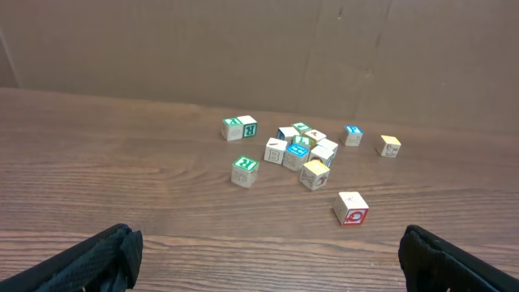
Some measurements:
[request] Tell me whether the jaws would still fall short of the small cube located at <314, 174> once pushed 330 mm along their axis. (Y/N)
[reply] N
[request] Side of the small cube located at <314, 174> with respect to the end effector: left or right?
[reply] Confirmed: right.
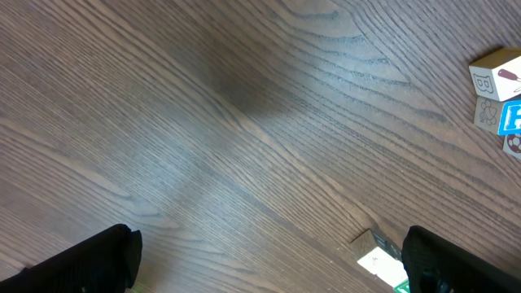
[request] Tell me whether the jaws would still fall short of the small cube located at <494, 70> once pushed 60 mm along their axis. (Y/N)
[reply] Y
[request] Side of the small cube located at <494, 70> with respect to the end effector: left or right?
[reply] Confirmed: right.
